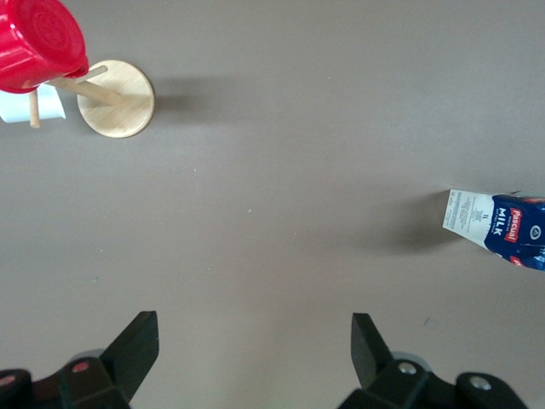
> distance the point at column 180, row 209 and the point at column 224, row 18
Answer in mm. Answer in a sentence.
Going straight from the point at column 180, row 209 to the point at column 224, row 18 covers 328 mm.
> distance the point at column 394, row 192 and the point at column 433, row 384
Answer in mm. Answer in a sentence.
Going straight from the point at column 394, row 192 to the point at column 433, row 384 covers 515 mm.
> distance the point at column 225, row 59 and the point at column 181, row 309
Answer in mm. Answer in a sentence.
Going straight from the point at column 225, row 59 to the point at column 181, row 309 covers 452 mm.
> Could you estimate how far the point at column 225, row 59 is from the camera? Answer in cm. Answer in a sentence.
The point at column 225, row 59 has a depth from the camera of 54.7 cm.
